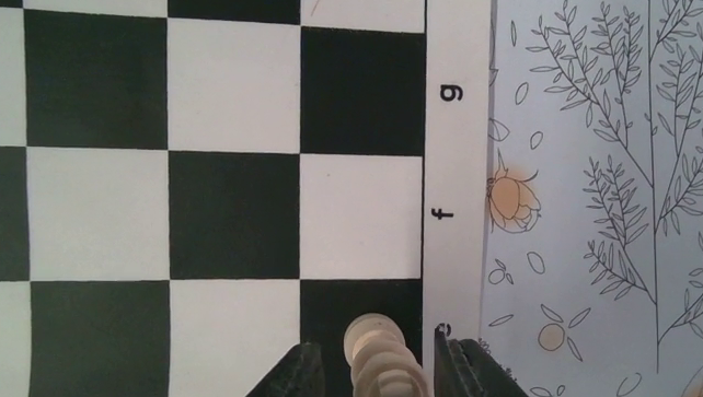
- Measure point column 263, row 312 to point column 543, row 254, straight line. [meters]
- Close to 0.090 meters.
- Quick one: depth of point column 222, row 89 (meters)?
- I'd say 0.137 meters.
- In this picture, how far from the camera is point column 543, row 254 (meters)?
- I'd say 0.148 meters.
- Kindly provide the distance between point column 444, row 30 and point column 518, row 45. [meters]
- That's roughly 0.025 meters.
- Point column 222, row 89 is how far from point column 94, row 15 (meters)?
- 0.039 meters
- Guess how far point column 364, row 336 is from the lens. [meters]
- About 0.128 meters from the camera.
